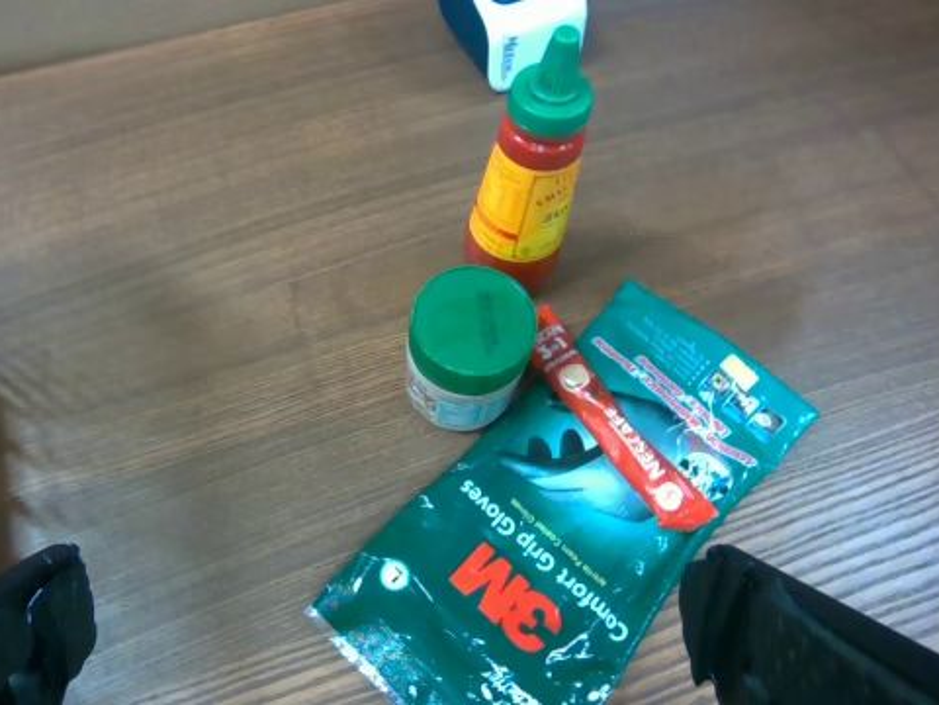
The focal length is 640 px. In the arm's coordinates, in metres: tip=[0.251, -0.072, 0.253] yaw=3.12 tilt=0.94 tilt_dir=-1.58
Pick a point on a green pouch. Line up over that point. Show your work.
Green pouch: pixel (493, 604)
Going straight down, the gripper lands at: (398, 652)
Error right in the picture ≈ 0.050 m
Error up in the picture ≈ 0.023 m
Picture right, in the arm's axes = (cos(yaw), sin(yaw)) = (cos(3.12), sin(3.12)) = (-1.000, 0.022)
Picture up, in the arm's axes = (-sin(yaw), cos(yaw)) = (-0.022, -1.000)
Move = error right · picture right + error up · picture up = 0.050 · (-1.000, 0.022) + 0.023 · (-0.022, -1.000) = (-0.051, -0.022) m
New position = tip + move = (0.251, -0.072) + (-0.051, -0.022) = (0.200, -0.094) m
Length of the move = √((-0.051)² + (-0.022)²) = 0.056 m
Lined up before the move (within 0.02 m)? 0.056 ≥ 0.02, so no
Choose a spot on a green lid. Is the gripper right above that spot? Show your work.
Green lid: pixel (470, 329)
Going straight down, the gripper lands at: (398, 652)
Error right in the picture ≈ 0.036 m
Error up in the picture ≈ 0.148 m
Picture right, in the arm's axes = (cos(yaw), sin(yaw)) = (cos(3.12), sin(3.12)) = (-1.000, 0.022)
Picture up, in the arm's axes = (-sin(yaw), cos(yaw)) = (-0.022, -1.000)
Move = error right · picture right + error up · picture up = 0.036 · (-1.000, 0.022) + 0.148 · (-0.022, -1.000) = (-0.039, -0.147) m
New position = tip + move = (0.251, -0.072) + (-0.039, -0.147) = (0.212, -0.219) m
Length of the move = √((-0.039)² + (-0.147)²) = 0.152 m
Lined up (within 0.02 m)? 0.152 ≥ 0.02, so no
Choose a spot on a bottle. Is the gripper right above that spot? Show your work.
Bottle: pixel (515, 235)
Going straight down, the gripper lands at: (398, 652)
Error right in the picture ≈ 0.066 m
Error up in the picture ≈ 0.217 m
Picture right, in the arm's axes = (cos(yaw), sin(yaw)) = (cos(3.12), sin(3.12)) = (-1.000, 0.022)
Picture up, in the arm's axes = (-sin(yaw), cos(yaw)) = (-0.022, -1.000)
Move = error right · picture right + error up · picture up = 0.066 · (-1.000, 0.022) + 0.217 · (-0.022, -1.000) = (-0.071, -0.216) m
New position = tip + move = (0.251, -0.072) + (-0.071, -0.216) = (0.180, -0.288) m
Length of the move = √((-0.071)² + (-0.216)²) = 0.227 m
Lined up (within 0.02 m)? 0.227 ≥ 0.02, so no
